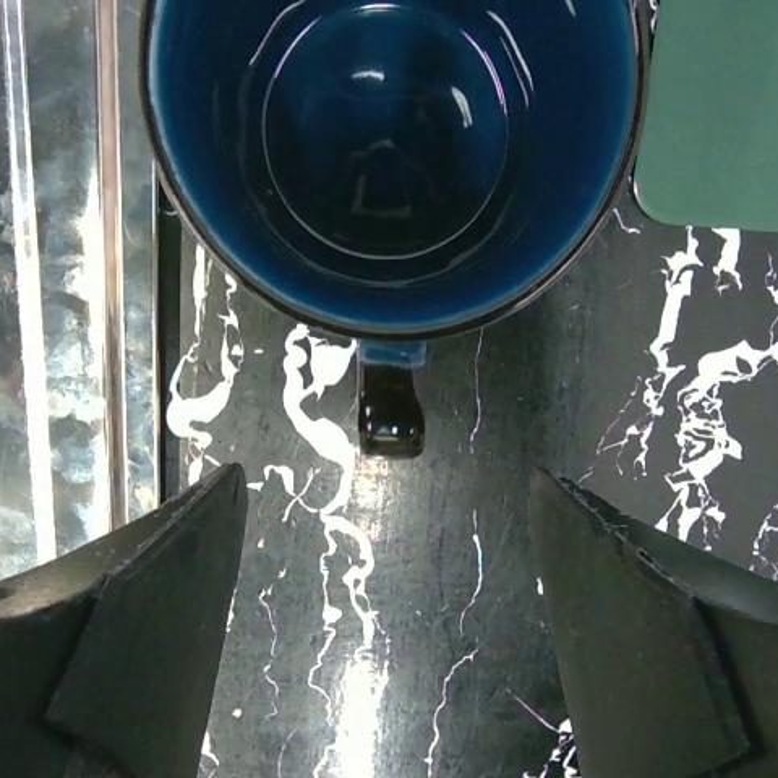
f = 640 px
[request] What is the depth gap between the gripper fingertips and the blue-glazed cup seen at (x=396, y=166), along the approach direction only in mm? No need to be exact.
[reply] approximately 95 mm
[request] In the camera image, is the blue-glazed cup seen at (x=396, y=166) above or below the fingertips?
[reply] above
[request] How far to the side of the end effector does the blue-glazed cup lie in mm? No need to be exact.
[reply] 3 mm right
